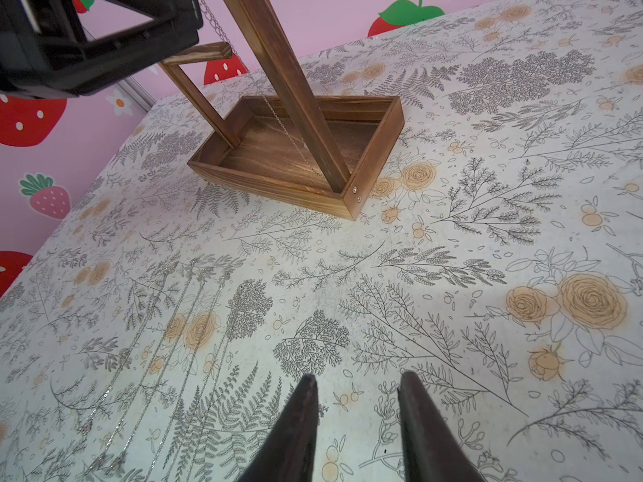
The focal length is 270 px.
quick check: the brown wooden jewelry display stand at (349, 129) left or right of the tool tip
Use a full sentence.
With respect to the fingers, the brown wooden jewelry display stand at (349, 129) is located on the left.

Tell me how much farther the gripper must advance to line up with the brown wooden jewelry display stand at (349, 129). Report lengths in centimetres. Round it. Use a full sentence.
The fingertips would come level with the brown wooden jewelry display stand at (349, 129) after a forward move of 35 cm.

